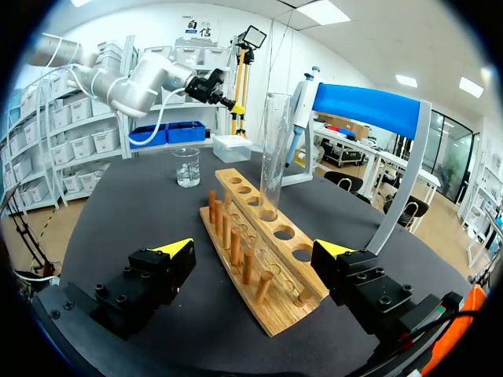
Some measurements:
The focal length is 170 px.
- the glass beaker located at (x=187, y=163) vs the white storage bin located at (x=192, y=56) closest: the glass beaker
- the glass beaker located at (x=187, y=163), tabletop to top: 8.0 cm
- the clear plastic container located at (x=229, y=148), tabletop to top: 6.5 cm
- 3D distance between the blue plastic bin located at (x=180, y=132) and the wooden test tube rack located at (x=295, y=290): 169.7 cm
